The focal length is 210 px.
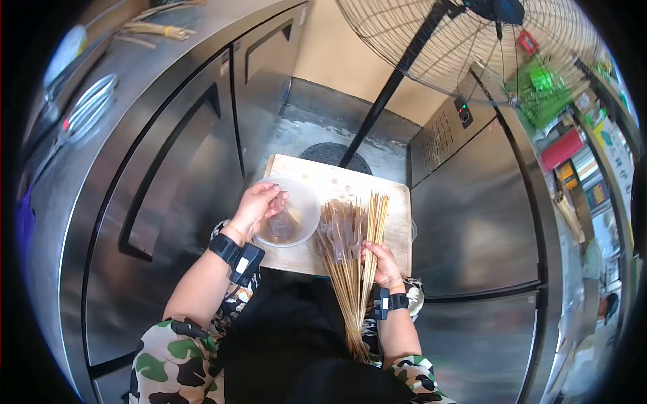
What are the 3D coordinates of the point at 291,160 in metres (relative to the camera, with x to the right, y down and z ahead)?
(-0.125, -0.143, 0.619)

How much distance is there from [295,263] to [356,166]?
0.741 metres

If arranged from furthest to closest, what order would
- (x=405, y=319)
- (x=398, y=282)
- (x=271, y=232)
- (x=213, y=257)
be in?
(x=271, y=232), (x=398, y=282), (x=405, y=319), (x=213, y=257)

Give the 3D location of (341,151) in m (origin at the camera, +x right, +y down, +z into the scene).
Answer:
(0.049, -0.302, 1.105)

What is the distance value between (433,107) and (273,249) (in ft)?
3.566

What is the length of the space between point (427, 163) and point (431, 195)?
19.2cm

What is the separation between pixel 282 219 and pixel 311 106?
2.857ft

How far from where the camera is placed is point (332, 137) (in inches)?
47.34

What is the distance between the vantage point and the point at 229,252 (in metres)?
0.299

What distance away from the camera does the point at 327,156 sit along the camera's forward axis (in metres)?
1.064

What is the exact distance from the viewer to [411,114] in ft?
3.479

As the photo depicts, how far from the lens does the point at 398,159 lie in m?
1.327

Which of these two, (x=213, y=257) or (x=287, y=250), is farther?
(x=287, y=250)

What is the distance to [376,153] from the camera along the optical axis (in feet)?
4.179

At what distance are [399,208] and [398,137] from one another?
78.9 cm

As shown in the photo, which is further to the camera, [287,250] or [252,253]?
[287,250]

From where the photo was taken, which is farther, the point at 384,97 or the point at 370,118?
the point at 370,118

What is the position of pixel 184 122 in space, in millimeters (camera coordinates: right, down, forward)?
(-229, -132, 242)

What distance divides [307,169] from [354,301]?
39.9cm

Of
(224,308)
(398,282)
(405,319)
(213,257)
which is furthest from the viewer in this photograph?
(398,282)

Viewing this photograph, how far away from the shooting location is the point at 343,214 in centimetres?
54.4

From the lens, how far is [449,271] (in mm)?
628

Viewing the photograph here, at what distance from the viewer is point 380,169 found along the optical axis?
4.026 ft
